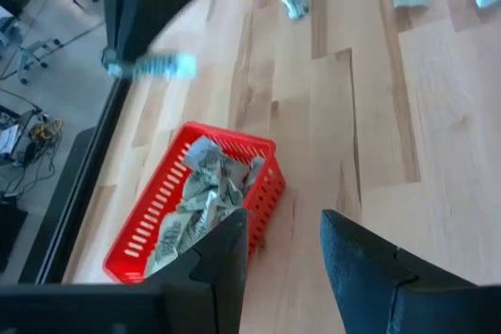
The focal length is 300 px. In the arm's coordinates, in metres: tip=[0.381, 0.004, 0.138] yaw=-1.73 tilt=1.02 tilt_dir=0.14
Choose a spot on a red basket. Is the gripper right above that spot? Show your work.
Red basket: pixel (243, 147)
Going straight down, the gripper lands at: (356, 293)
Error right in the image ≈ -0.063 m
Error up in the image ≈ 0.114 m
Image right, in the arm's axes = (cos(yaw), sin(yaw)) = (cos(-1.73), sin(-1.73)) = (-0.159, -0.987)
Image up, in the arm's axes = (-sin(yaw), cos(yaw)) = (0.987, -0.159)
Move = error right * image right + error up * image up = -0.063 * (-0.159, -0.987) + 0.114 * (0.987, -0.159) = (0.123, 0.044) m
Goal = tip + move = (0.381, 0.004) + (0.123, 0.044) = (0.504, 0.048) m
Length of the move = sqrt(0.123^2 + 0.044^2) = 0.131 m
Lined up (within 0.02 m)? 0.131 >= 0.02, so no
